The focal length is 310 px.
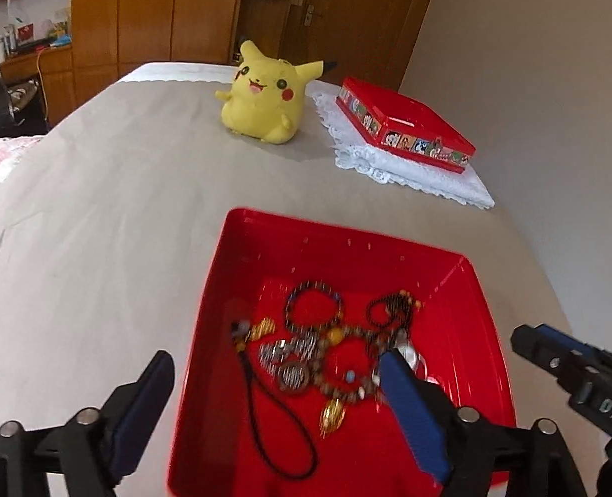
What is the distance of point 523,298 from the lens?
0.40m

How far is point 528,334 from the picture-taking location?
146 millimetres

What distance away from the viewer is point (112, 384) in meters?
0.18

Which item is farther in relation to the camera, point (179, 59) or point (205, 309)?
point (179, 59)

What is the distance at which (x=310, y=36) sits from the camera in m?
1.96

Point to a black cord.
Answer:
[277, 429]

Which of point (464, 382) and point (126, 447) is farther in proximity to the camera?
point (464, 382)

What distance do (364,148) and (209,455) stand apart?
1.535 ft

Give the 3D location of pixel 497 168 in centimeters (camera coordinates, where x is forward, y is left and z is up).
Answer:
(121.7, -92.0, 39.2)

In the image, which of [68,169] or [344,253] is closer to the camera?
[344,253]

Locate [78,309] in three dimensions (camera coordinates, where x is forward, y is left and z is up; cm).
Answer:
(21.5, 20.4, -5.2)

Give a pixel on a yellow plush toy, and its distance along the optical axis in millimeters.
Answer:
(267, 95), 400 millimeters

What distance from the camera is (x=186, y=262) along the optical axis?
28.4 centimetres

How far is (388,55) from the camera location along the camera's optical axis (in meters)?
2.10

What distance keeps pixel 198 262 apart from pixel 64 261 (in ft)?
0.49

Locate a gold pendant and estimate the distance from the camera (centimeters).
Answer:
(332, 417), 21.2 centimeters

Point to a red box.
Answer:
[407, 125]

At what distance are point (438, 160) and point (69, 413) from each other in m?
0.67

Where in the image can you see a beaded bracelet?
[313,305]

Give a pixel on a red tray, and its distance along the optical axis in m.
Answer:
(327, 230), 0.277 m

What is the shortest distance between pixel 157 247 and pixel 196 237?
0.04 m

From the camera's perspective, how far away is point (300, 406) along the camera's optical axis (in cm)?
22.0

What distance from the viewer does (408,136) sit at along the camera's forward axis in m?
0.50
